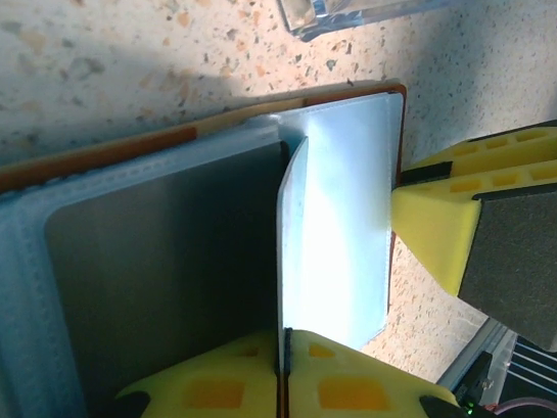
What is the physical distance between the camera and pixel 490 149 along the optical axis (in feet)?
0.498

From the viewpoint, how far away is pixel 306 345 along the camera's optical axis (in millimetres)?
80

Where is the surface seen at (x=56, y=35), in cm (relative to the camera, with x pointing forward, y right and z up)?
(6.4, -3.6, 2.8)

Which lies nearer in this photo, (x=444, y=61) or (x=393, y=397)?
(x=393, y=397)

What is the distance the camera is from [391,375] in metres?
0.068

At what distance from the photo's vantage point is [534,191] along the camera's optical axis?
4.47 inches

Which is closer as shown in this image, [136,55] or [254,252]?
[136,55]

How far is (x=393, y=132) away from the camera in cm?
14.3

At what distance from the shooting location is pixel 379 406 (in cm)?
6.3

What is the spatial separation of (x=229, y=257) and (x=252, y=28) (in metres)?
0.053

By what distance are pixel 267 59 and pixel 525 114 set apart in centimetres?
28.8

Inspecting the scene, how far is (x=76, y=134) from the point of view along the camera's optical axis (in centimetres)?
7.0

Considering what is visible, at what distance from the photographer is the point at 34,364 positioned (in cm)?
6.2

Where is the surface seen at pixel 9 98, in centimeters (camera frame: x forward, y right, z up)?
(6.1, -4.2, 1.7)

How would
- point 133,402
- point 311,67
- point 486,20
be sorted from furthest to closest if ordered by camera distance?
point 486,20 > point 311,67 > point 133,402

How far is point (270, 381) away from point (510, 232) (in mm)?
91

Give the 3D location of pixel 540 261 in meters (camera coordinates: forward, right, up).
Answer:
(0.118, 0.078, -0.016)

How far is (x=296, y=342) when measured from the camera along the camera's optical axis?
8.0 centimetres

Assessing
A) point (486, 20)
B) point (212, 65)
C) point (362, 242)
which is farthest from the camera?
point (486, 20)

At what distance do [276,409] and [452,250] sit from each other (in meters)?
0.092

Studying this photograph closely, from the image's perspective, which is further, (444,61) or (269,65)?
(444,61)

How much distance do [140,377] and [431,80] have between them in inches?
6.18

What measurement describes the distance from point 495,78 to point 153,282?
232mm
